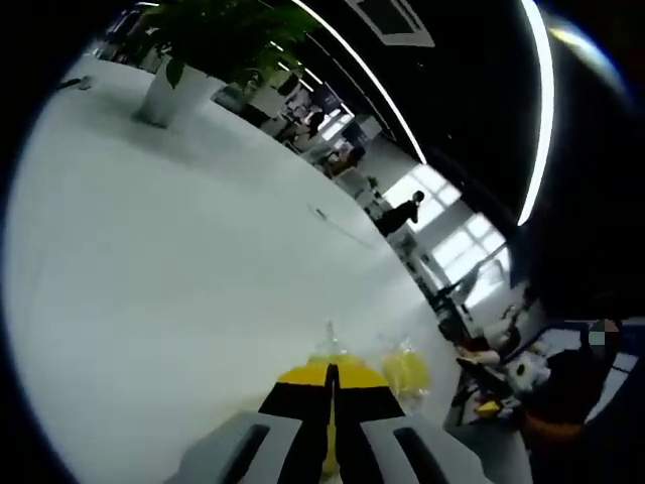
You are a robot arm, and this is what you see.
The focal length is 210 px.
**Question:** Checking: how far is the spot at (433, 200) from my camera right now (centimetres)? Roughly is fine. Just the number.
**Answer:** 490

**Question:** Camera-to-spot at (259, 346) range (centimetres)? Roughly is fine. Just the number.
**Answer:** 18

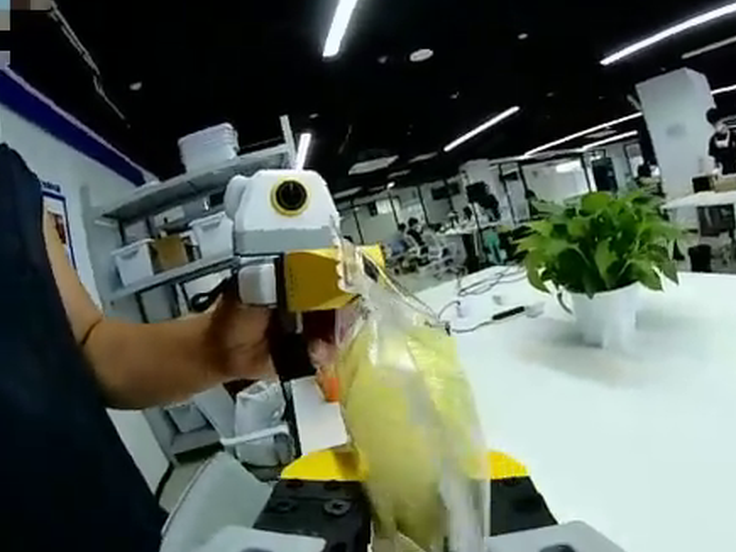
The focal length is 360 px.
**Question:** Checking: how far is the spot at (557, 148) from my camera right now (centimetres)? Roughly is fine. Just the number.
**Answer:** 512

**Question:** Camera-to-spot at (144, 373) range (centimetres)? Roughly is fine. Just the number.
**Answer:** 31

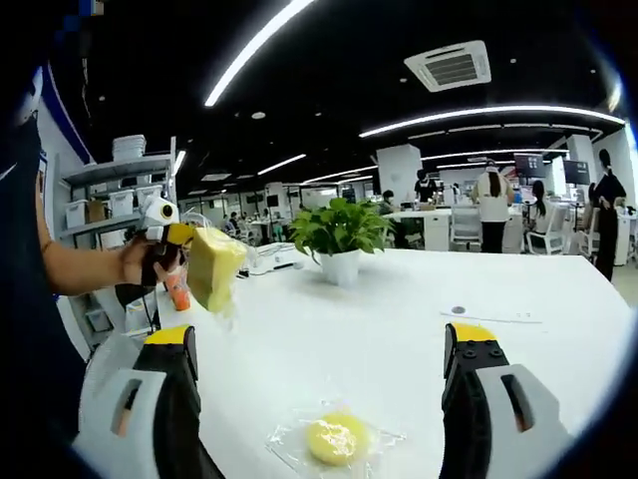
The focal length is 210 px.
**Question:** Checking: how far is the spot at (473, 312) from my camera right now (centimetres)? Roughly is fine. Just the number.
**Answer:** 41

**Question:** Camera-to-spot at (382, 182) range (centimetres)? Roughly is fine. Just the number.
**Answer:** 567

